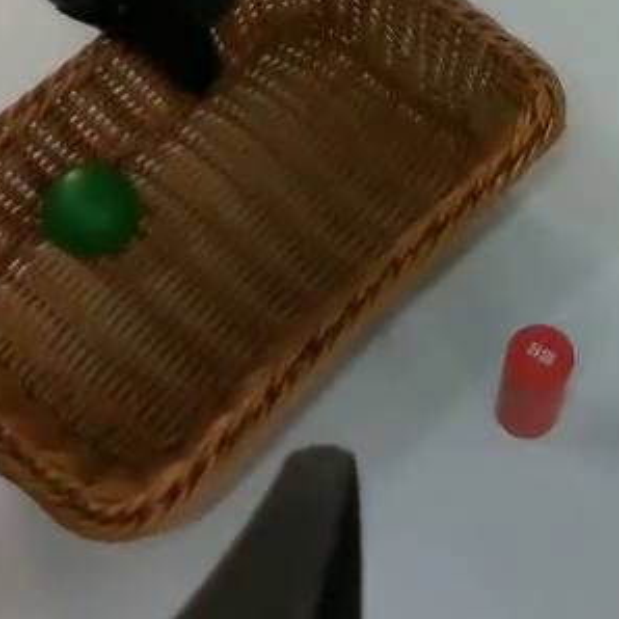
Question: Find the true width of the green ball. [centimeters]
Answer: About 4.5 cm.

Question: How distant is the green ball at (92, 204) from the wicker basket at (372, 111) (centimeters)?
Answer: Approximately 16.3 cm.

